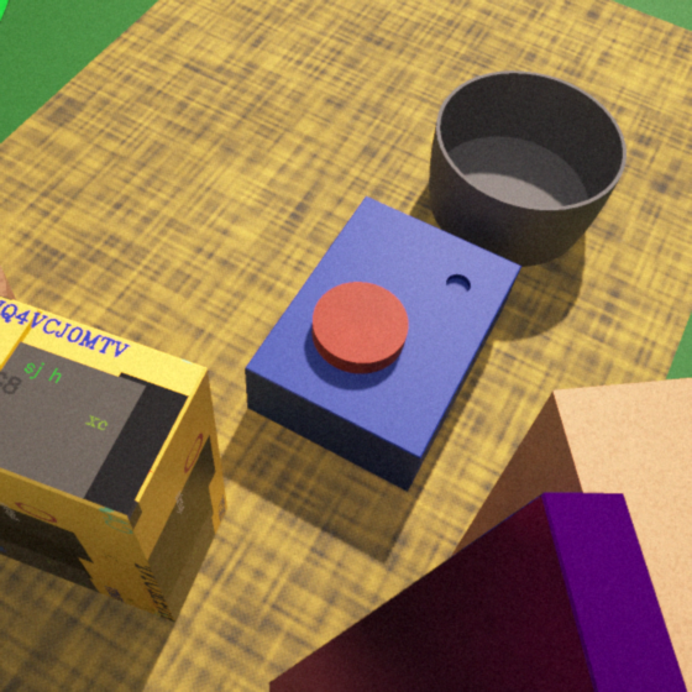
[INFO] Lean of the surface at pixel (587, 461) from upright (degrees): 90
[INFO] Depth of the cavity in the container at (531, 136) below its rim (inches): 1.6
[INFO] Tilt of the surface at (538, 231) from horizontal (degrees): 87
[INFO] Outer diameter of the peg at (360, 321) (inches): 1.5
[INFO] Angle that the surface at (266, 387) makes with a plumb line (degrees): 1
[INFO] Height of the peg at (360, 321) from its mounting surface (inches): 0.4
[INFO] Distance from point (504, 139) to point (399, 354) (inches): 6.8
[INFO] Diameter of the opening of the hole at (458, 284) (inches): 0.4
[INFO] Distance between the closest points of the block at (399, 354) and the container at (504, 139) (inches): 0.7
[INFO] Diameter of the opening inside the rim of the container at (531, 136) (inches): 3.5
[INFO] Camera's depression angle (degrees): 59
